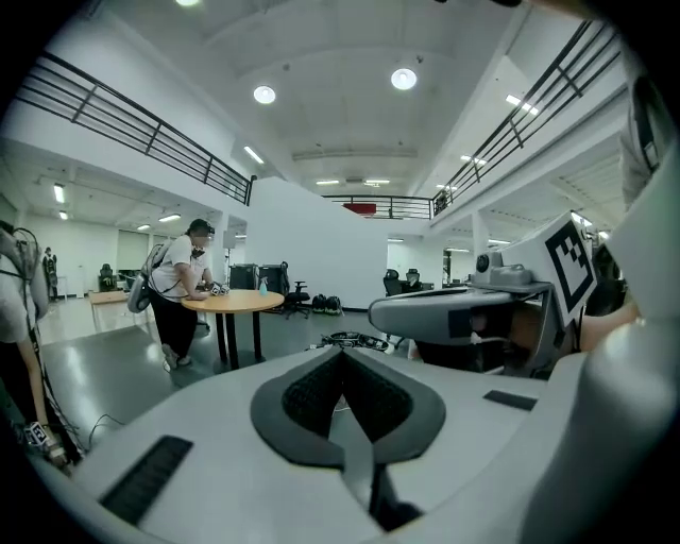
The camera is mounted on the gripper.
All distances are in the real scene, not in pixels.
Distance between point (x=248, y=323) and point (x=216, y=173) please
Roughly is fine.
3.7 metres
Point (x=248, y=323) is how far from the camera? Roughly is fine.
2.6 metres
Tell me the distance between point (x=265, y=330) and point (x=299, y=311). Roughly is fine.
1.3 metres
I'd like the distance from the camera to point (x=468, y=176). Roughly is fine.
3.3 metres
